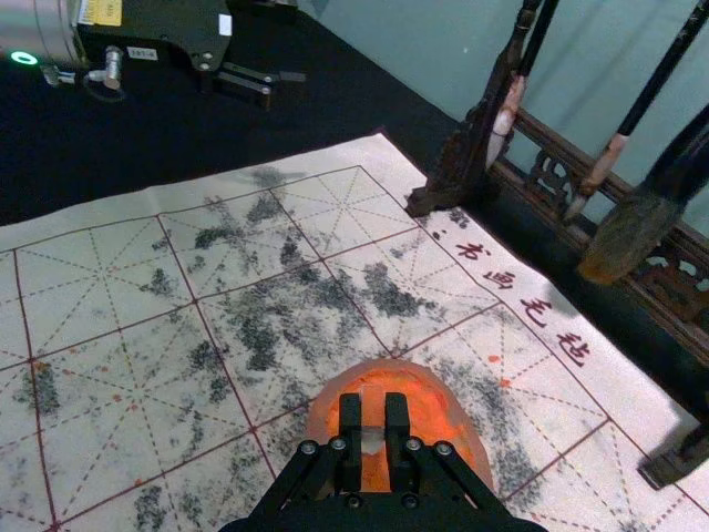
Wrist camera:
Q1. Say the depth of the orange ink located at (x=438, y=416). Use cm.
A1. 24.3 cm.

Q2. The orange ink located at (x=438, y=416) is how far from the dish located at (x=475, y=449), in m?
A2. 0.026 m.

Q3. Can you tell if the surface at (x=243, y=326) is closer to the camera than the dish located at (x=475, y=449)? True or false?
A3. False.

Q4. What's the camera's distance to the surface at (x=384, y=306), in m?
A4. 0.314 m.

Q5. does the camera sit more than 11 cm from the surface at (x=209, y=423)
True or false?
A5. True.

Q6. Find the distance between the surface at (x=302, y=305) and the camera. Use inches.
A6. 12.1 in.

